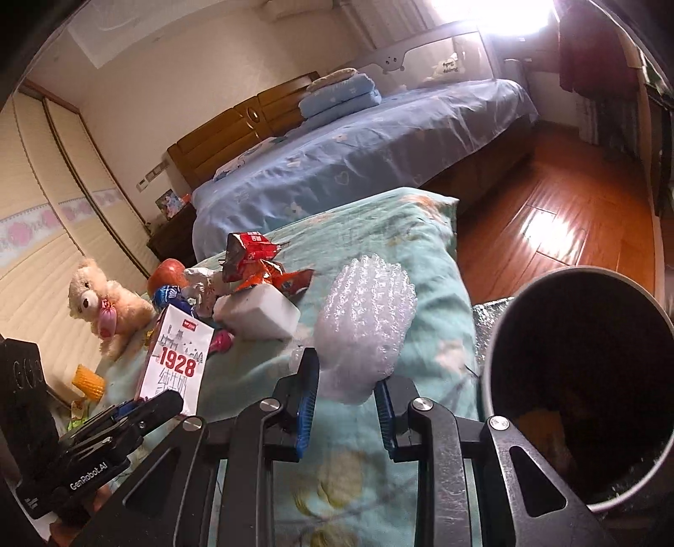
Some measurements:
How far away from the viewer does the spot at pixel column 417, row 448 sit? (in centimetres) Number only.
6.6
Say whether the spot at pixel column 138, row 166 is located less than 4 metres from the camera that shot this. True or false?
true
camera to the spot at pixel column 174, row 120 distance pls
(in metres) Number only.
1.699
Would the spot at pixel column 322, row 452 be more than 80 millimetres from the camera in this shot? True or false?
true
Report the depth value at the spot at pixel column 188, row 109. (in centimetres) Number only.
172.3
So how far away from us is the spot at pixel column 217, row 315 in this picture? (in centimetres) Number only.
23.0
